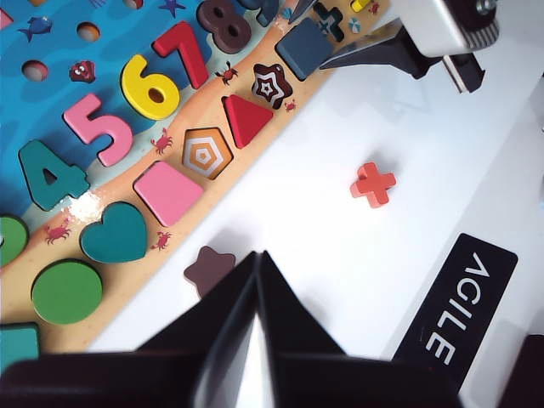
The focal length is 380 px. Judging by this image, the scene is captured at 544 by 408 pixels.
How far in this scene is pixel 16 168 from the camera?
209mm

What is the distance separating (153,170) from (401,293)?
0.201 m

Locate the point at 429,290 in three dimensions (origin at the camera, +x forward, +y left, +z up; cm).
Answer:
(33.3, -12.9, -7.3)

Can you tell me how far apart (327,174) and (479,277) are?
0.181 metres

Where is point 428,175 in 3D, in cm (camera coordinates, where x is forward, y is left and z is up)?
(32.8, -12.7, 2.5)

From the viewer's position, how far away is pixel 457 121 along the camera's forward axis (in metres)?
0.351

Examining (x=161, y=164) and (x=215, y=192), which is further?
(x=215, y=192)

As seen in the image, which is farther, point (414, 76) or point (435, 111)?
point (435, 111)

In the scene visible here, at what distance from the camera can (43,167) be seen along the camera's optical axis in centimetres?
21.1

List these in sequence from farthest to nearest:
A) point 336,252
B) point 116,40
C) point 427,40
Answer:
1. point 336,252
2. point 116,40
3. point 427,40

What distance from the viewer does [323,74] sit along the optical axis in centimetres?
31.3

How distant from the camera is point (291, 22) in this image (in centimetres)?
30.0

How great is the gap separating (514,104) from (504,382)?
0.858 feet

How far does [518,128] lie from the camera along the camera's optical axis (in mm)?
408

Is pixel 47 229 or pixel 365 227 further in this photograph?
pixel 365 227

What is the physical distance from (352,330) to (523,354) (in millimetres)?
194

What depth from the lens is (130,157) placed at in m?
0.237

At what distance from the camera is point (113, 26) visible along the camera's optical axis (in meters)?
0.239

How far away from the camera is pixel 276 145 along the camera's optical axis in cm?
28.6

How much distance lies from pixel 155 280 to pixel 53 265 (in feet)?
0.184

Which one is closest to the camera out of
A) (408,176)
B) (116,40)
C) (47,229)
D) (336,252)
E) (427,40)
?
(427,40)

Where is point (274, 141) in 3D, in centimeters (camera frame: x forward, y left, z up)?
(28.6, 0.4, 4.7)

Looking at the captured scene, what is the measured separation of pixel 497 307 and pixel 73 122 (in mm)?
370
